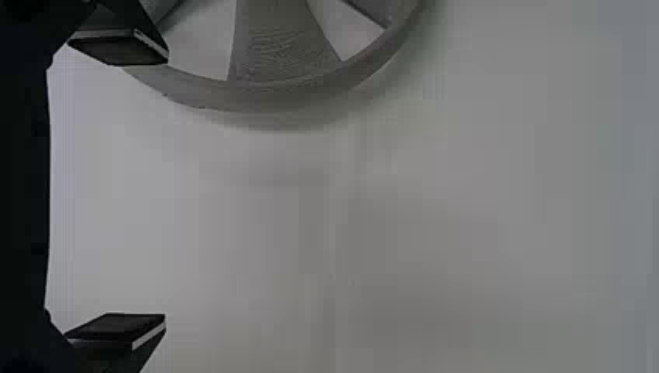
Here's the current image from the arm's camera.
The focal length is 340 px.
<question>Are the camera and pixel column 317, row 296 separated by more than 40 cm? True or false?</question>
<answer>False.</answer>
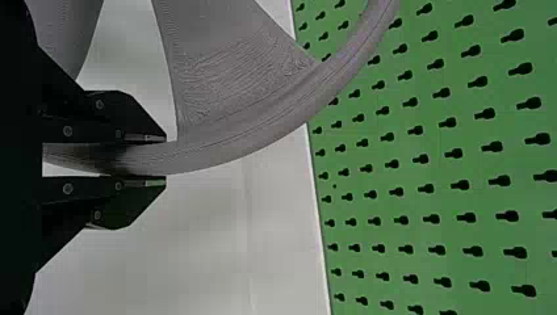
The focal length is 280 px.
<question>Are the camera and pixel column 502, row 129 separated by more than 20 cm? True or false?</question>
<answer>True.</answer>
